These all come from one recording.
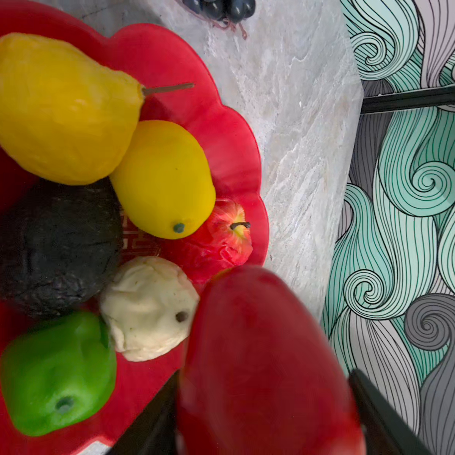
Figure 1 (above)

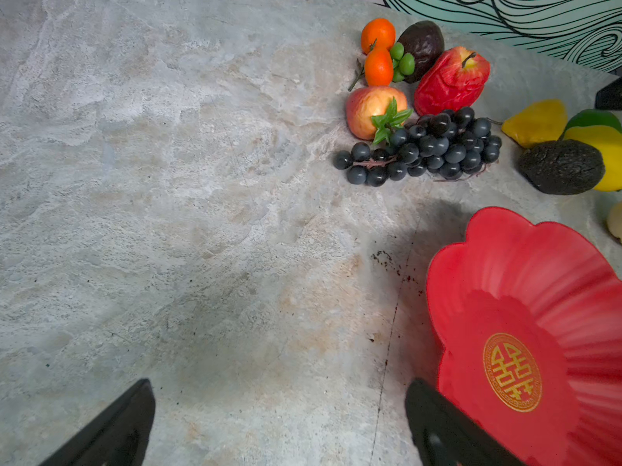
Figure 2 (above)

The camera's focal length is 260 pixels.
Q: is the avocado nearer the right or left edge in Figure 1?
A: left
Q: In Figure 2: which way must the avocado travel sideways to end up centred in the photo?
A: left
